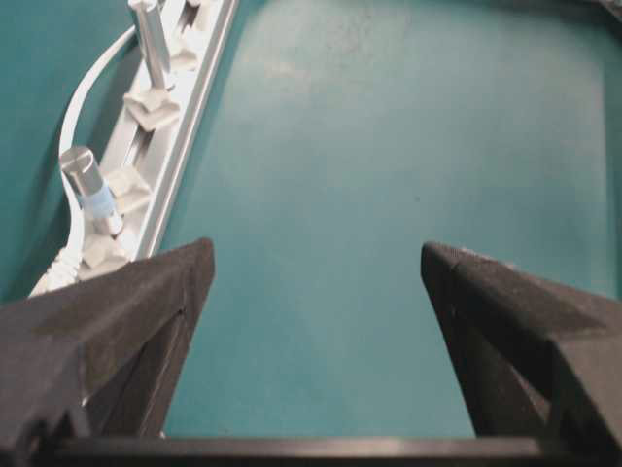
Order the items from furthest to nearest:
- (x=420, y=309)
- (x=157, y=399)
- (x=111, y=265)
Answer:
1. (x=420, y=309)
2. (x=111, y=265)
3. (x=157, y=399)

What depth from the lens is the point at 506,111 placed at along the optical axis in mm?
340

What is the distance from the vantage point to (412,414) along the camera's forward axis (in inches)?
10.44

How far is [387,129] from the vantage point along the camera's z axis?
1.087 feet

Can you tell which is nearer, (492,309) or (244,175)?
(492,309)

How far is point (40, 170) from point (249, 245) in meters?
0.113

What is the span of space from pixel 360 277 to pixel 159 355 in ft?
0.555

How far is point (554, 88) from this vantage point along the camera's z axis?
34.9 cm

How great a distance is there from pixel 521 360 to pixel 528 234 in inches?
8.51

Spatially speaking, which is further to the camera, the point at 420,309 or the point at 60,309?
the point at 420,309

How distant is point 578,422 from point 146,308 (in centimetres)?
7.4

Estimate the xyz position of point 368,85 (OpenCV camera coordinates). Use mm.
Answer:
(38, -81, 344)

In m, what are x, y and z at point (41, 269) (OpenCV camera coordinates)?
(-0.120, 0.018, 0.285)

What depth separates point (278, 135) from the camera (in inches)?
12.86

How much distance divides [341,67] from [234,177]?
93mm

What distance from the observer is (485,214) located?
31.1cm

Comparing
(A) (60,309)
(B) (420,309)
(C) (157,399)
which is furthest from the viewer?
(B) (420,309)

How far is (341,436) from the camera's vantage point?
0.260 m

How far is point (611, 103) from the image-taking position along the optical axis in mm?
346

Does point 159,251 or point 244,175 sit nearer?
point 159,251

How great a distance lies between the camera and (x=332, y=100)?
338 mm

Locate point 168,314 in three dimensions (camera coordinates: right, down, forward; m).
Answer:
(-0.027, 0.018, 0.129)

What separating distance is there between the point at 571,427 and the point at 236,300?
0.684 feet
